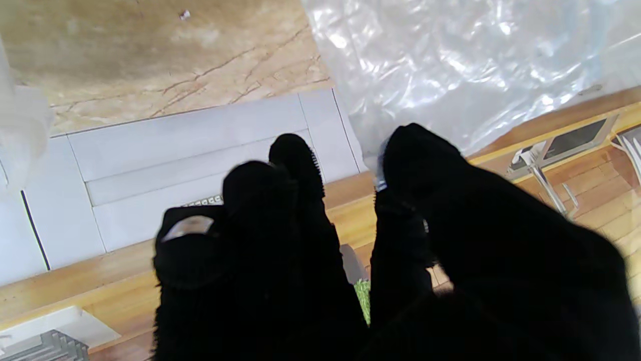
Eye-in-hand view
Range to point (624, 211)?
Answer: 46.9 centimeters.
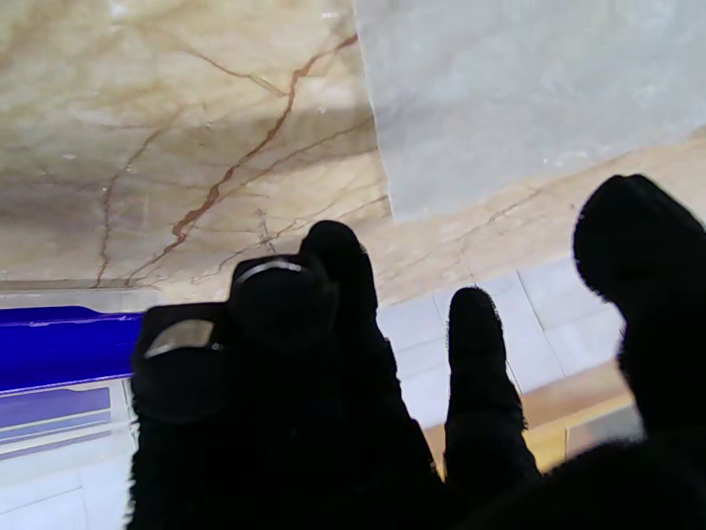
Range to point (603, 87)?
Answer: 15.6 centimeters.
